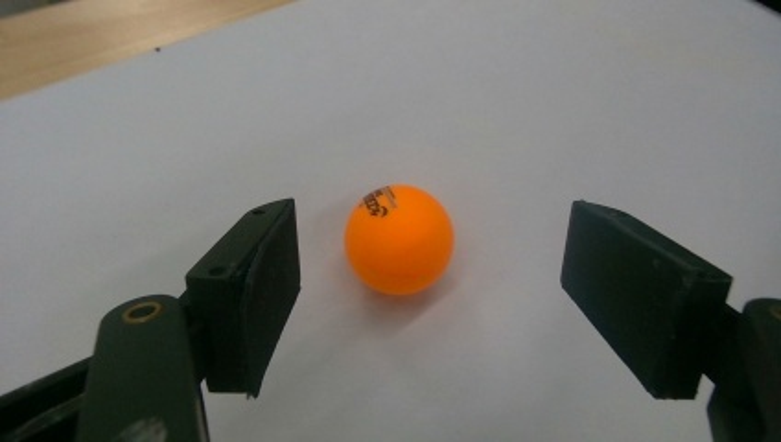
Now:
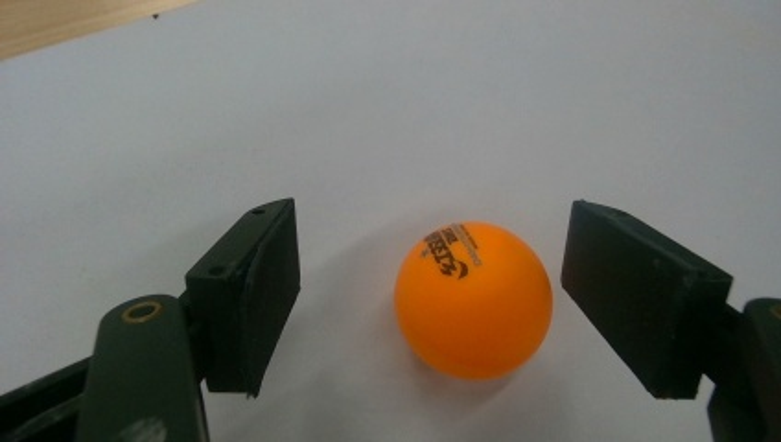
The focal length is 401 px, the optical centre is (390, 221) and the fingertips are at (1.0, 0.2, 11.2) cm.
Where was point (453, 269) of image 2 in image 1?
[378, 211]
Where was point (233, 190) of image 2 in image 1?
[227, 200]
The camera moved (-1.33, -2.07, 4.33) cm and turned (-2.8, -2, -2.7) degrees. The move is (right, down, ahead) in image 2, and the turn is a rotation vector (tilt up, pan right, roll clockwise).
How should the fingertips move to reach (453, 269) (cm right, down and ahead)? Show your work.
Match in image 1: (378, 211)
Lens distortion: small
With the camera's turn undone = (378, 211) rotated by (2.8, 2, 2.7) degrees = (393, 191)
Disparity in y = 191 - 269 = -78 px
Pixels from centre = 191 - 221 = -30 px
Depth = (focal length * move down - pixels from centre * move ahead) / disparity = (401 * (-2.07) - (-30) * 4.33) / (-78) = (-830.07 - (-129.9)) / (-78) = -700.17 / (-78) = 9.0 cm
Right of the camera = (x - centre x) * depth / focal length = (453 - 390) * 9.0 / 401 = 1.4 cm
Down from the camera = (y - centre y) * depth / focal length = (269 - 221) * 9.0 / 401 = 1.1 cm
From the fingertips = (right, down, depth) - fingertips = (1.4, 1.1, 9.0) - (1.0, 0.2, 11.2) = (0.4, 0.9, -2.2) cm
Between the fingers? yes
